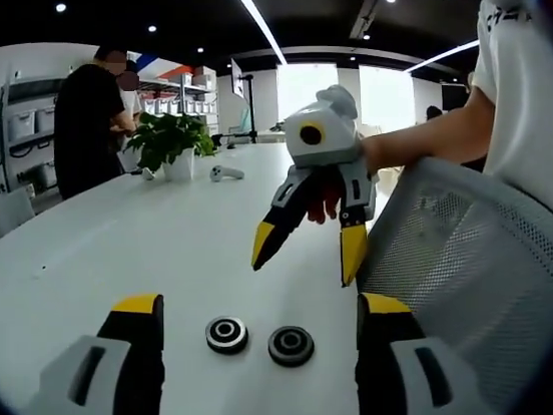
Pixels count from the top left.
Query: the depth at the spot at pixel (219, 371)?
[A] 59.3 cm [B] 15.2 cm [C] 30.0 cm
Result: [B] 15.2 cm
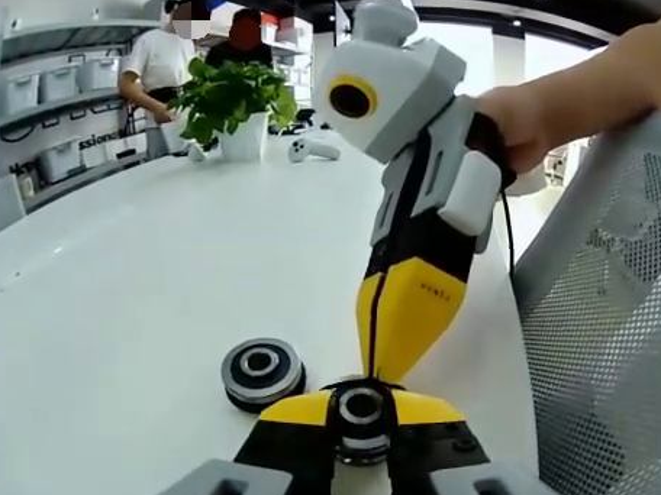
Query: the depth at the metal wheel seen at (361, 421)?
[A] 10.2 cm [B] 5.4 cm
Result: [A] 10.2 cm
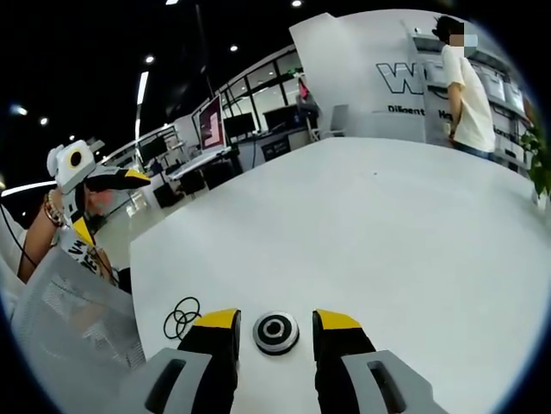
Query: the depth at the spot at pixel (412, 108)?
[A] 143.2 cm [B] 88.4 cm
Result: [A] 143.2 cm
